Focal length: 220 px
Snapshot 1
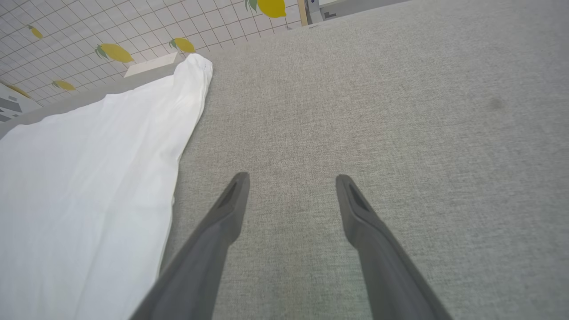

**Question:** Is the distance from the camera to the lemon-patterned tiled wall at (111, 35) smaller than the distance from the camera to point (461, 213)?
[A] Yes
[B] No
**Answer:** B

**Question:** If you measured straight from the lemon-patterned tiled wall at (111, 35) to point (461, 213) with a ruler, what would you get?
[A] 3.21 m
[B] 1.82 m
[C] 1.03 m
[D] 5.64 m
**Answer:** C

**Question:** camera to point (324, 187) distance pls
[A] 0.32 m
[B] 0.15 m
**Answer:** B

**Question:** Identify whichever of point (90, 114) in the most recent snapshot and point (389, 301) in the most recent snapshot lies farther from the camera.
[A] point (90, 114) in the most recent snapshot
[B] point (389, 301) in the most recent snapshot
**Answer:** A

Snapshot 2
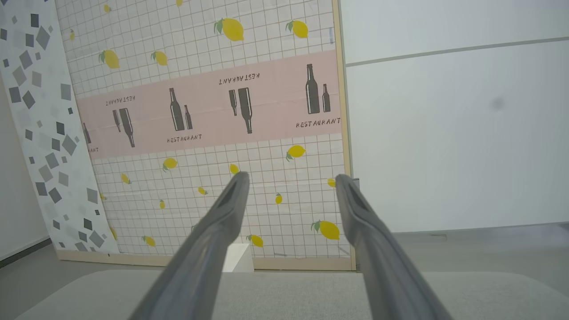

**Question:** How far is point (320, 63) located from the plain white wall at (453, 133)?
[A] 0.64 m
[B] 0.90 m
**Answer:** A

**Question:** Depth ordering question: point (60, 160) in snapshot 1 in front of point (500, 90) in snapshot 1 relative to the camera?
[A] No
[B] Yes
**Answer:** A

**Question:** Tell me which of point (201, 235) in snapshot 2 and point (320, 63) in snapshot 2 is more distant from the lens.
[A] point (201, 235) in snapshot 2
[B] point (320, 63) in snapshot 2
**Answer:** B

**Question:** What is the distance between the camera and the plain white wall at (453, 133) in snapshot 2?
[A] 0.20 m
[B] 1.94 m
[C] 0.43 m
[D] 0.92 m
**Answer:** D

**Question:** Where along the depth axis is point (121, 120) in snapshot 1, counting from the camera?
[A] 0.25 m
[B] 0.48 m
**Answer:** A

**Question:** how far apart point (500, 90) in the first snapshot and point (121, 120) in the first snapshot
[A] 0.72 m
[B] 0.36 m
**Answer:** B

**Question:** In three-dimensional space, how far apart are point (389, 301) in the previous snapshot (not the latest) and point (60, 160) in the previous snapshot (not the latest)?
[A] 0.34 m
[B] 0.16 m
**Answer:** A

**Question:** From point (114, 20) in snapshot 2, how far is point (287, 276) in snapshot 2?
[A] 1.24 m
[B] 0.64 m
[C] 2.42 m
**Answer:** A

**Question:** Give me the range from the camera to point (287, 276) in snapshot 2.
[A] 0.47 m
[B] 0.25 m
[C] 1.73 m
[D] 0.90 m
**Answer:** A

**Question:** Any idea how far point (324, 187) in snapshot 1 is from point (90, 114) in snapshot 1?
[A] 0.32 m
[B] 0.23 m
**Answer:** A

